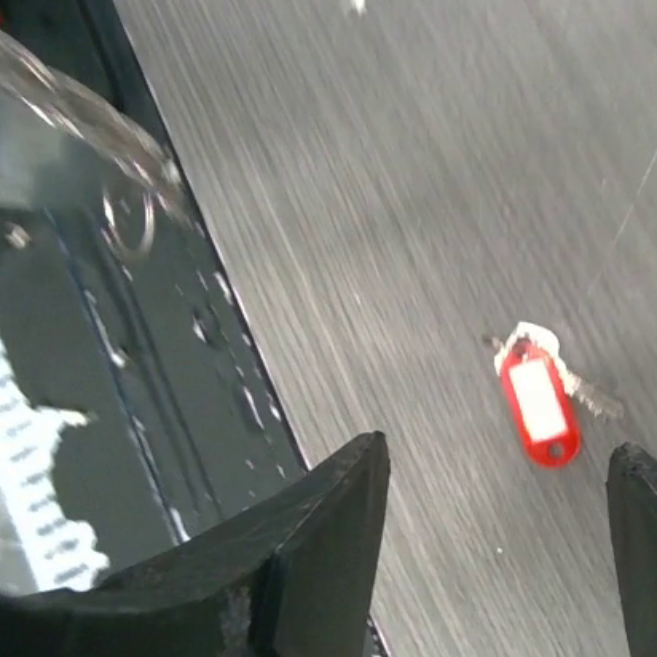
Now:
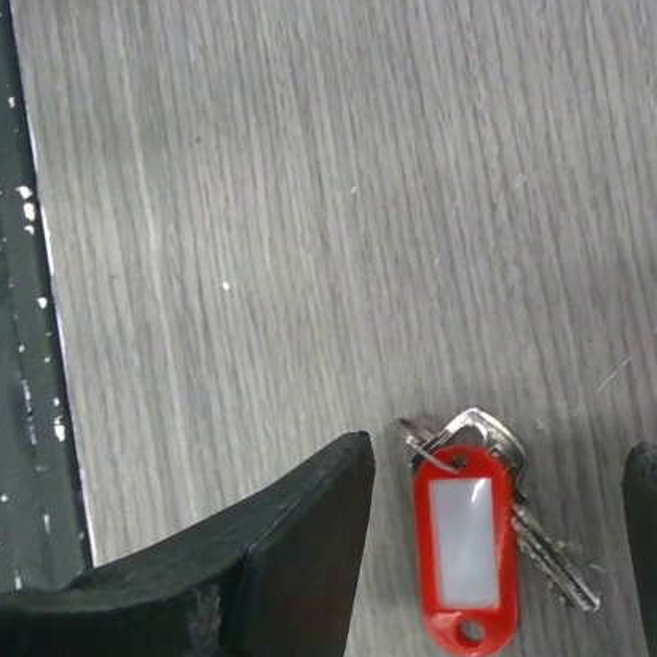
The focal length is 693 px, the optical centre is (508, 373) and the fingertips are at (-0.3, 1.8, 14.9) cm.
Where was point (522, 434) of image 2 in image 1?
[554, 329]
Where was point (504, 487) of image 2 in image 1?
[552, 363]
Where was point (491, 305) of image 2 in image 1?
[515, 263]
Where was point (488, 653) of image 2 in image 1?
[569, 462]
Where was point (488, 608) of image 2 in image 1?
[561, 433]
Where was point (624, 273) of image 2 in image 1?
[584, 225]
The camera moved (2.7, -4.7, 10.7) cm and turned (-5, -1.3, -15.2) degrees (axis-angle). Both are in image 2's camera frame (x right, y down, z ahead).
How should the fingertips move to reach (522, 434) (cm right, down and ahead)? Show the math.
Match in image 1: (554, 329)
Lens distortion: small
With the camera's turn undone = (554, 329) rotated by (5, 1.3, 15.2) degrees = (588, 284)
Shift in y = 284 − 434 = -150 px
Pixels from centre = 284 − 373 = -89 px
Depth = (focal length × move down − pixels from centre × move ahead) / shift = (693 × (-4.7) − (-89) × 10.7) / (-150) = (-3257.1 − (-952.3)) / (-150) = -2304.8 / (-150) = 15.4 cm
Right of the camera = (x − centre x) × depth / focal length = (522 − 508) × 15.4 / 693 = 0.3 cm
Down from the camera = (y − centre y) × depth / focal length = (434 − 373) × 15.4 / 693 = 1.4 cm
From the fingertips = (right, down, depth) − fingertips = (0.3, 1.4, 15.4) − (-0.3, 1.8, 14.9) = (0.6, -0.4, 0.5) cm
Between the fingers? maybe
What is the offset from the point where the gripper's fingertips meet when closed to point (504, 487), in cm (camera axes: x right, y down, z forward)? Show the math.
Match in image 1: (552, 363)
Lens distortion: small
With the camera's turn undone = (552, 363) rotated by (5, 1.3, 15.2) degrees = (577, 317)
Shift in y = 317 − 487 = -170 px
Pixels from centre = 317 − 373 = -56 px
Depth = (focal length × move down − pixels from centre × move ahead) / shift = (693 × (-4.7) − (-56) × 10.7) / (-170) = (-3257.1 − (-599.2)) / (-170) = -2657.9 / (-170) = 15.6 cm
Right of the camera = (x − centre x) × depth / focal length = (504 − 508) × 15.6 / 693 = -0.1 cm
Down from the camera = (y − centre y) × depth / focal length = (487 − 373) × 15.6 / 693 = 2.6 cm
From the fingertips = (right, down, depth) − fingertips = (-0.1, 2.6, 15.6) − (-0.3, 1.8, 14.9) = (0.2, 0.8, 0.7) cm
Between the fingers? yes
